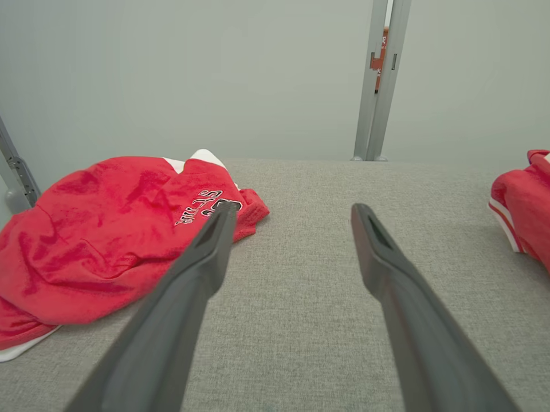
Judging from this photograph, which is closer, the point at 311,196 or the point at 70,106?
the point at 311,196

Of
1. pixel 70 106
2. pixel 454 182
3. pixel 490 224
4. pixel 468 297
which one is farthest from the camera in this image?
pixel 70 106

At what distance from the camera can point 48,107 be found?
702 millimetres

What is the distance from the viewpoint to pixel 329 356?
0.609ft

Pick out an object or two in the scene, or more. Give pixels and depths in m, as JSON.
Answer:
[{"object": "red jersey", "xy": [90, 245], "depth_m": 0.234}, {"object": "wall", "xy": [147, 85], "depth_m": 0.668}]

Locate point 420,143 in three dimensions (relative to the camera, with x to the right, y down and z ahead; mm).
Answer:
(386, -165, 720)

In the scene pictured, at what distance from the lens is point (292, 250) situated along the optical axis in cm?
26.2

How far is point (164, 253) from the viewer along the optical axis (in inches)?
9.11

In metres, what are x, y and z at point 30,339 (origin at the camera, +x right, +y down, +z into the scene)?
(-0.173, 0.095, 0.197)

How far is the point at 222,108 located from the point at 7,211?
0.526 metres

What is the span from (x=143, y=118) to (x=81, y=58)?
184mm

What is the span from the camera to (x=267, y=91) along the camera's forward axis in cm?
66.6

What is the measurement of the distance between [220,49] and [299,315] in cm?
61.5

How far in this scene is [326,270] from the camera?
24.2 centimetres

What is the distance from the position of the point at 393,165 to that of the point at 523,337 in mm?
282

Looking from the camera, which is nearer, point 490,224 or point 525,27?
point 490,224

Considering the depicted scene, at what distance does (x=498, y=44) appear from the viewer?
0.580 m

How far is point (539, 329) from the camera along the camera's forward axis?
0.626ft
